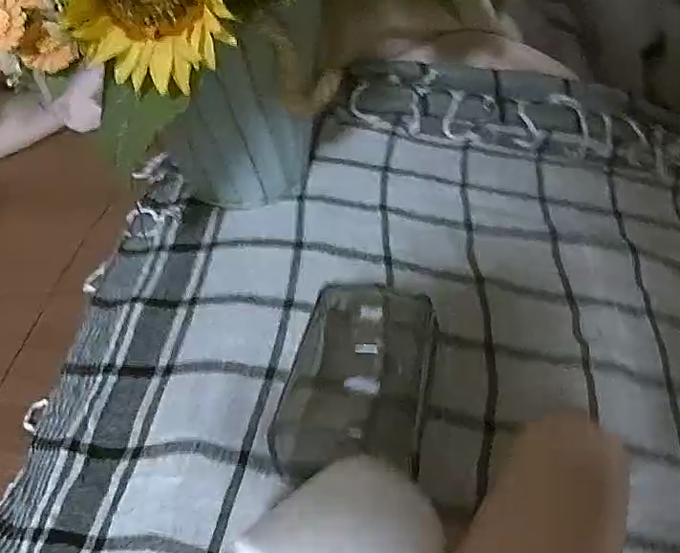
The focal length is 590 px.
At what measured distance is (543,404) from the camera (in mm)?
296

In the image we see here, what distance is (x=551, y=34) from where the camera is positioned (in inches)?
18.98

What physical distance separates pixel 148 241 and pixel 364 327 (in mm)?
205

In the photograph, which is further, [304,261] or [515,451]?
[304,261]

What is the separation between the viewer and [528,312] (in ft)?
1.12

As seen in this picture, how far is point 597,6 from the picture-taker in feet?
1.31

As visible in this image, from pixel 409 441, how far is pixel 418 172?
0.815 feet

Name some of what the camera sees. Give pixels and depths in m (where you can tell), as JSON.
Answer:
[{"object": "clear square glass", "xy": [361, 373]}, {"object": "white cup", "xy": [340, 549], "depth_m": 0.184}, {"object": "checked cloth", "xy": [555, 239], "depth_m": 0.388}, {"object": "pink cup", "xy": [547, 516], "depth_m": 0.192}]

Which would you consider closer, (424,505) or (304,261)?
(424,505)

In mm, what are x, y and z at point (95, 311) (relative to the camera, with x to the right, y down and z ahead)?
(-155, 19, 351)

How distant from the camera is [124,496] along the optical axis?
0.848 ft

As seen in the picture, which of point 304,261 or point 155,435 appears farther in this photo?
point 304,261

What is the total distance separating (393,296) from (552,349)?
111 millimetres

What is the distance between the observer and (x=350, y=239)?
0.39 metres

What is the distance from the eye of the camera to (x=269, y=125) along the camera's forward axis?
0.37 m

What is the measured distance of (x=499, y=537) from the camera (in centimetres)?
19.0

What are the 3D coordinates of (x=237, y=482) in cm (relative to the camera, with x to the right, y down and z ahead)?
(-4.8, 9.8, 26.4)

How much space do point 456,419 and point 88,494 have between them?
0.19m
